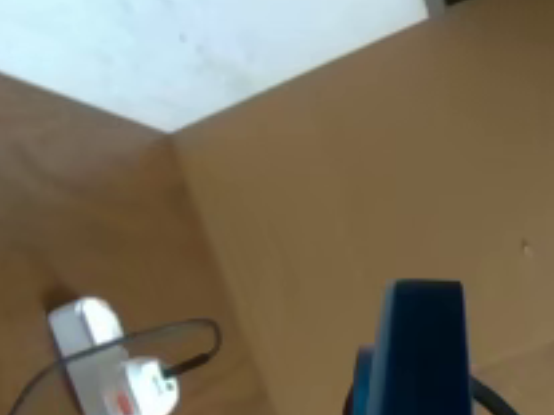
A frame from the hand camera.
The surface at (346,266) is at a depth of 1.05 metres.
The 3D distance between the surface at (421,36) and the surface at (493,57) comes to 0.09 metres.
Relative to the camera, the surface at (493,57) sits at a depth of 1.01 metres.
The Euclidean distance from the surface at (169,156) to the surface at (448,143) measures 0.34 metres.
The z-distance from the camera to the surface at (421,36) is 1.03 metres.
